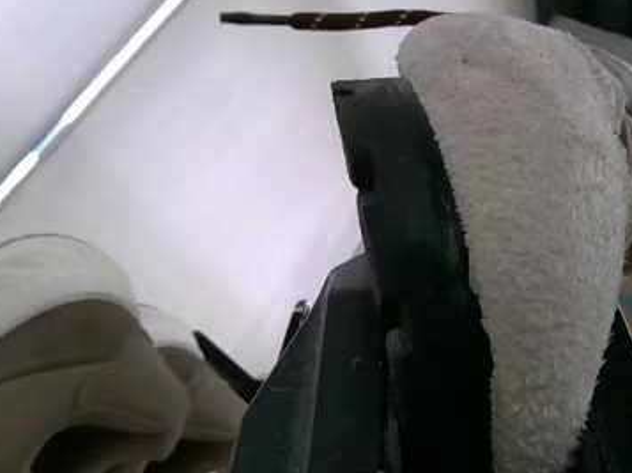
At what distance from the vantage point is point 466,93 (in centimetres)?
7.5

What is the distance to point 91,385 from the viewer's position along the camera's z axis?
0.293 meters

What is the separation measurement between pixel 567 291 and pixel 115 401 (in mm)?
267

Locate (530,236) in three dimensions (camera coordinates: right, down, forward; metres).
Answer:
(0.019, 0.000, 0.061)

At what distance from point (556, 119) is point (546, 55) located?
12mm

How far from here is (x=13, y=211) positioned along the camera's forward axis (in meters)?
1.218

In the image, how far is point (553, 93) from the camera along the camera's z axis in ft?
0.234

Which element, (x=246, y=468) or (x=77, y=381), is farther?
(x=77, y=381)

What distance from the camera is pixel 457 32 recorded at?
8.3 centimetres

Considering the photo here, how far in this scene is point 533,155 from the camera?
0.065m

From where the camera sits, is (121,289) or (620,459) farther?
(121,289)

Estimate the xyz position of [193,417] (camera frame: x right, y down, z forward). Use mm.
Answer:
(-62, 93, 371)

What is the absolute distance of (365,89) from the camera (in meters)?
0.085

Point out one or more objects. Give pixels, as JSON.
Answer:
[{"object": "loose lace", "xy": [333, 18]}]

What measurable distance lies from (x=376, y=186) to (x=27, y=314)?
27.0cm

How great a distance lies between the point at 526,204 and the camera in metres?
0.063

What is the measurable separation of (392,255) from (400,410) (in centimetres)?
1.4

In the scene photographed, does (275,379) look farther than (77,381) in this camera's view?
No
